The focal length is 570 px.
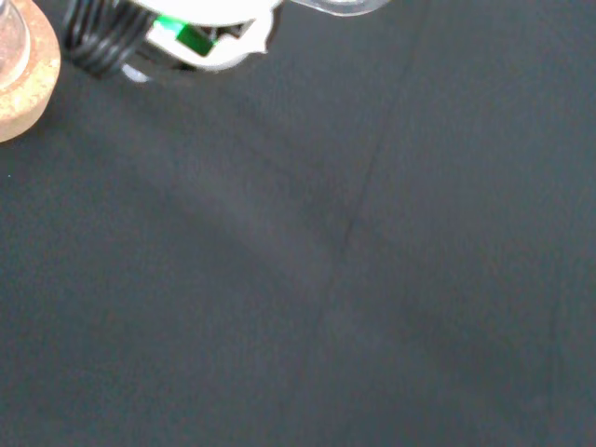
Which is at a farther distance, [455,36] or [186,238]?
[455,36]

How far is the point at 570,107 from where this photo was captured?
0.607 metres

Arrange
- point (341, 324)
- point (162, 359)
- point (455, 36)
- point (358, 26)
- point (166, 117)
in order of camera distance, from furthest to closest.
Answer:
1. point (455, 36)
2. point (358, 26)
3. point (341, 324)
4. point (166, 117)
5. point (162, 359)

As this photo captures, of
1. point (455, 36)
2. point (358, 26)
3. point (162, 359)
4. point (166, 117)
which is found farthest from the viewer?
point (455, 36)

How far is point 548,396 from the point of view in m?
0.472

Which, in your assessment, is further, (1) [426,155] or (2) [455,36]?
(2) [455,36]

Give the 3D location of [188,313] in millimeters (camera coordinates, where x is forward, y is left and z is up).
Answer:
(317, 62, -50)

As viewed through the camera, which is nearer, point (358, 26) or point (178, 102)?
point (178, 102)

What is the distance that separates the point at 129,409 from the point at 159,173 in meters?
0.129

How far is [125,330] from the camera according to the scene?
0.295 meters

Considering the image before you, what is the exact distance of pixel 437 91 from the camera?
1.602ft

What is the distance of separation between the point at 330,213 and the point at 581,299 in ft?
0.949

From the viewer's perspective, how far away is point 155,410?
29.4 centimetres

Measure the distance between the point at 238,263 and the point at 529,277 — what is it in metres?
0.283

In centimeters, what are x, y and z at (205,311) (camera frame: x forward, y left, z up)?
(32.3, 5.4, -4.9)

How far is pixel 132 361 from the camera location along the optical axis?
0.964ft

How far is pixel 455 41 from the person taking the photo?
52.1 centimetres

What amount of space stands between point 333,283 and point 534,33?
1.300 ft

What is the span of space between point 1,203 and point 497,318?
1.197 ft

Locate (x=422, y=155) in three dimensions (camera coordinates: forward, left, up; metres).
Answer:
(0.458, -0.098, 0.055)

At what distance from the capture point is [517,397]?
451mm

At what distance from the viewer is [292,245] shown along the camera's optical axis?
1.204ft

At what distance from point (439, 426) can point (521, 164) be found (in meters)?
0.262
